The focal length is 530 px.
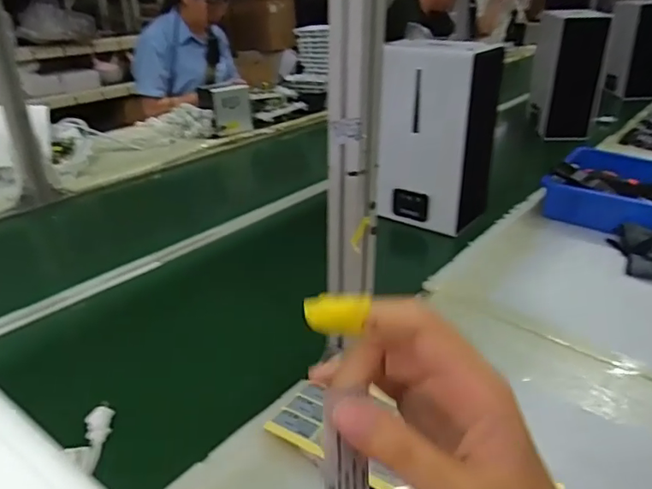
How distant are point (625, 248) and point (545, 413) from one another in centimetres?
46.9

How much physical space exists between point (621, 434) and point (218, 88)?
146.2 cm

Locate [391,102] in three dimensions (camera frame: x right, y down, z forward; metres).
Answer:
(0.124, -0.271, 1.011)

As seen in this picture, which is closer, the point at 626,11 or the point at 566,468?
the point at 566,468

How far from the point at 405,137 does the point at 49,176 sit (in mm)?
832

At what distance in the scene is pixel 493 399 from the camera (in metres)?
0.204

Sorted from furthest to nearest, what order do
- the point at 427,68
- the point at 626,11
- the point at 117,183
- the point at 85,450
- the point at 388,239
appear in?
the point at 626,11, the point at 117,183, the point at 388,239, the point at 427,68, the point at 85,450

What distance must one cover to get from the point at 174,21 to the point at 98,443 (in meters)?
1.595

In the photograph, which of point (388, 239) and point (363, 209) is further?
point (388, 239)

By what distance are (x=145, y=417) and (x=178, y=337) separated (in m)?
0.148

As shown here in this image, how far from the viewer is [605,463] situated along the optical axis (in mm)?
565

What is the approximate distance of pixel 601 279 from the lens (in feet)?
3.132

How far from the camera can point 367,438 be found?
19.5cm

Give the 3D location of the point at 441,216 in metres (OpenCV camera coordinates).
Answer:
(0.225, -0.054, 1.041)

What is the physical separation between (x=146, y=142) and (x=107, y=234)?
0.900 ft

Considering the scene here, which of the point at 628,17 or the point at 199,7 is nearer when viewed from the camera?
the point at 199,7

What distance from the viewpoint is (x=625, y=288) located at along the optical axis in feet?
3.021

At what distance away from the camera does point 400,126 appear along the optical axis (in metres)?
1.020

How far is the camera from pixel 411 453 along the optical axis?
0.192 meters

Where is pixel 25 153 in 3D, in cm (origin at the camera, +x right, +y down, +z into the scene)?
(-64.9, -19.7, 114.7)

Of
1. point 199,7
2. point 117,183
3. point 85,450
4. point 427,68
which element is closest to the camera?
point 85,450

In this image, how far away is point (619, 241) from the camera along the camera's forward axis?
99.2cm

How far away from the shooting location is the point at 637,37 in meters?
2.070
